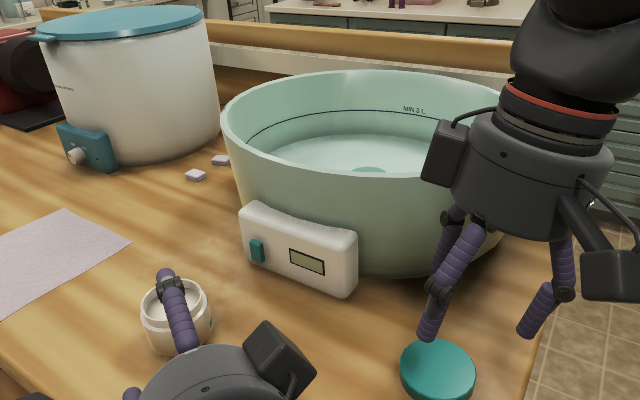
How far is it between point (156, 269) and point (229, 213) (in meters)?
0.13

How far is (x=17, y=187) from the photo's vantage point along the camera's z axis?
2.380 feet

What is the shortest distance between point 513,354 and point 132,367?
34.8cm

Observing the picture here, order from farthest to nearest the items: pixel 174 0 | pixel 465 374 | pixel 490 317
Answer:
1. pixel 174 0
2. pixel 490 317
3. pixel 465 374

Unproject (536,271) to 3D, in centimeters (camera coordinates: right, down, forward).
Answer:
(24.0, 7.9, 49.4)

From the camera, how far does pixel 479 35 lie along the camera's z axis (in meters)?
1.82

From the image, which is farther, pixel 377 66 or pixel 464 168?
pixel 377 66

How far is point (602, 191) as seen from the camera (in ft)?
6.06

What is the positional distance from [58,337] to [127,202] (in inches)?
10.21

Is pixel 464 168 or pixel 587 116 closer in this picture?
pixel 587 116

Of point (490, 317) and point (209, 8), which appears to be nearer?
point (490, 317)

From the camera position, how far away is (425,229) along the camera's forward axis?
1.449 feet

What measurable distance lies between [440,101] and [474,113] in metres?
0.40

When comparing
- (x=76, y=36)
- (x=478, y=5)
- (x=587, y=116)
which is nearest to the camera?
(x=587, y=116)

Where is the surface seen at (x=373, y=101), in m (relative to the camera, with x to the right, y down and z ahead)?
(0.086, -0.158, 0.714)

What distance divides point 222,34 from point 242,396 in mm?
841

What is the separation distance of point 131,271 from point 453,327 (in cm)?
36.8

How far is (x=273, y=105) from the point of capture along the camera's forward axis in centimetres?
68.1

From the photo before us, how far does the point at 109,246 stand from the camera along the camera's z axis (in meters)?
0.57

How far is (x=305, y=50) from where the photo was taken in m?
0.83

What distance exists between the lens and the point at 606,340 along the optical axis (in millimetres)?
1430

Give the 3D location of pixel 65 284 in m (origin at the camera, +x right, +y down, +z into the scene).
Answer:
(-0.294, 0.098, 0.515)

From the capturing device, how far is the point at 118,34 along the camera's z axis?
65.2 centimetres
